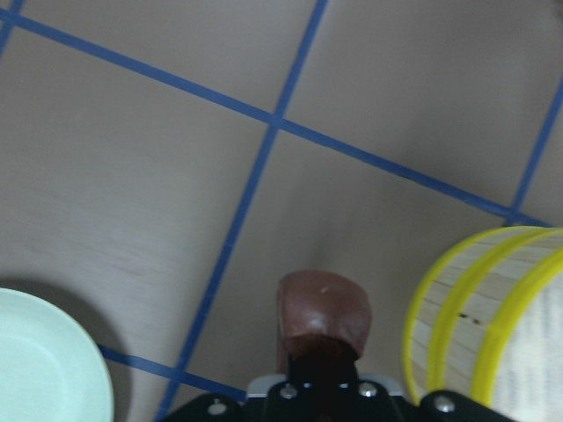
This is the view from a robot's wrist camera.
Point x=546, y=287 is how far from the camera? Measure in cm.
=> 27.3 centimeters
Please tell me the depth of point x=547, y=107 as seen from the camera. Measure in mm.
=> 426 millimeters
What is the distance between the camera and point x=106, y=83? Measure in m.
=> 0.345 meters
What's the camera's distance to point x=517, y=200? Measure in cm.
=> 41.7 centimeters
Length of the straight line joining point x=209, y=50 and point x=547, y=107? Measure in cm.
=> 35.0 centimeters
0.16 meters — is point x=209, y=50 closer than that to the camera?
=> nope
